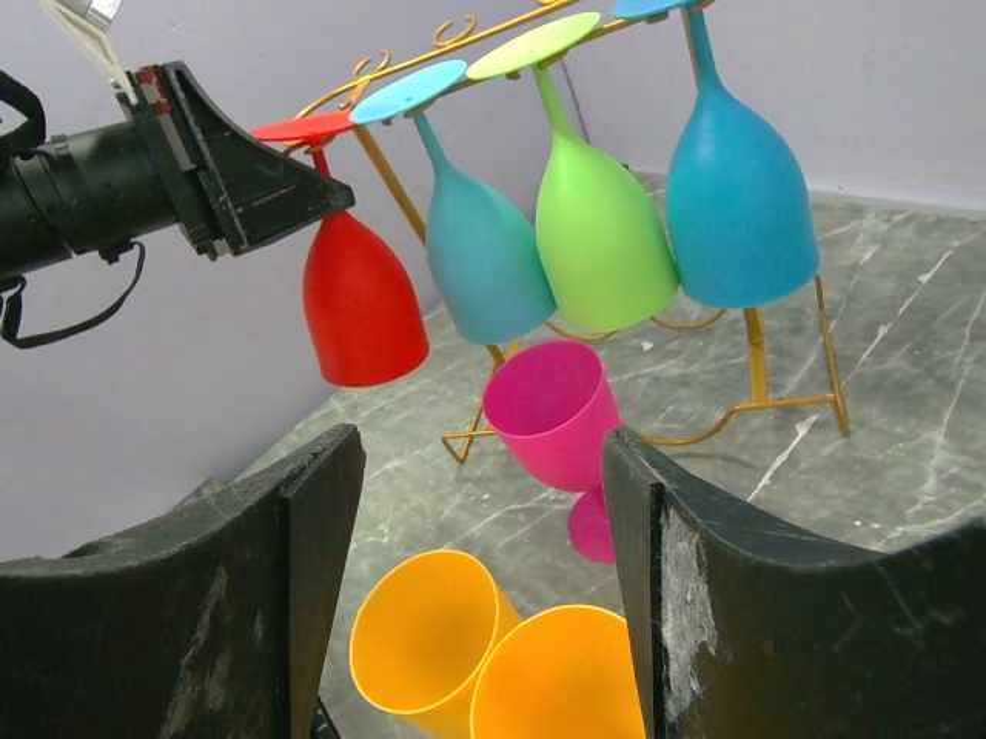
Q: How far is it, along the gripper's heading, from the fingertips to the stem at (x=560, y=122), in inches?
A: 9.2 inches.
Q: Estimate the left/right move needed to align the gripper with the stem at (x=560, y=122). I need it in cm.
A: Right by 3.3 centimeters.
